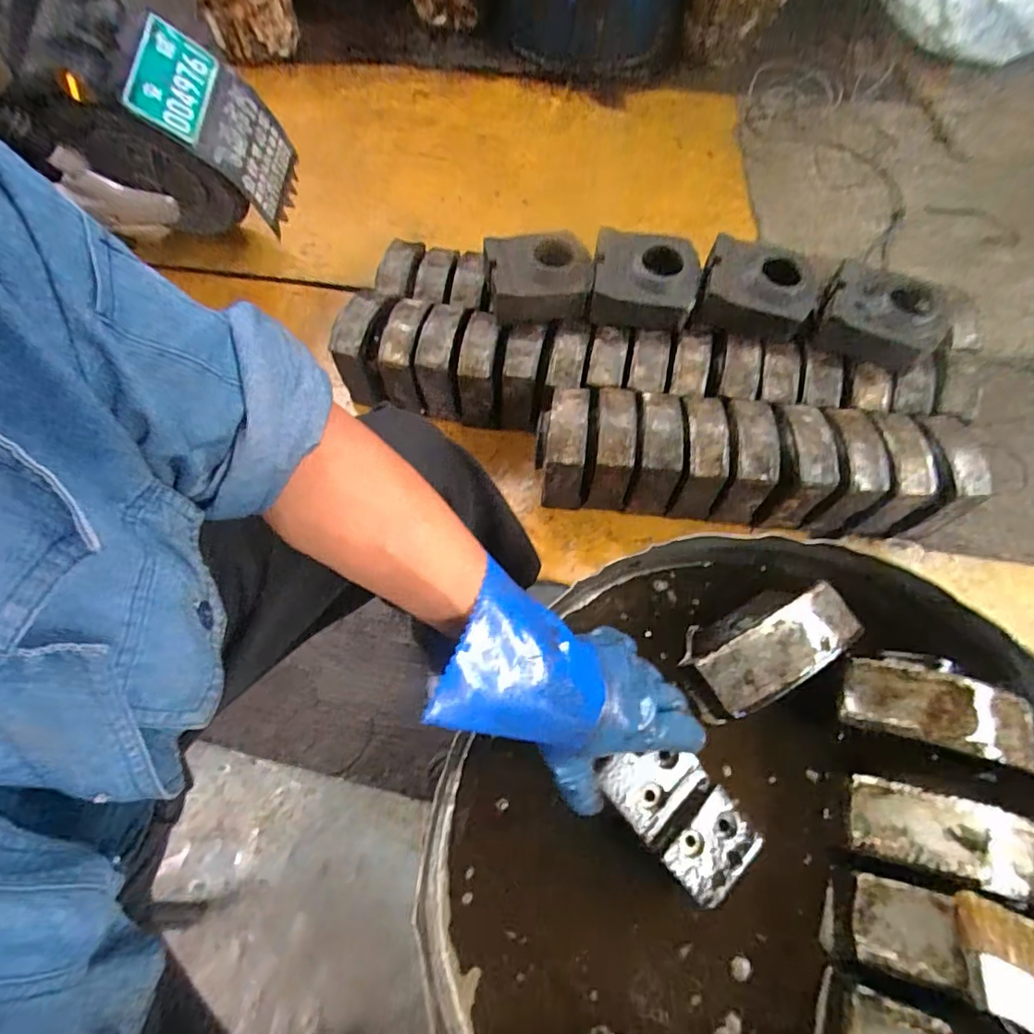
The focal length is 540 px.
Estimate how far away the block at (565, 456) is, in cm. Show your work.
Opposite edges: (566, 389), (556, 509)
Real span ~ 21.3 cm
Span in pixels = sqrt((566 - 556)**2 + (509 - 389)**2) = 120 px
Depth = focal length * real span / span in pixels = 540 * 21.3 / 120 = 95.8 cm
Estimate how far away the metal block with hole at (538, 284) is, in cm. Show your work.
Opposite edges: (490, 277), (593, 277)
Real span ~ 18.3 cm
Span in pixels = 593 - 490 = 103 px
Depth = focal length * real span / span in pixels = 540 * 18.3 / 103 = 95.9 cm
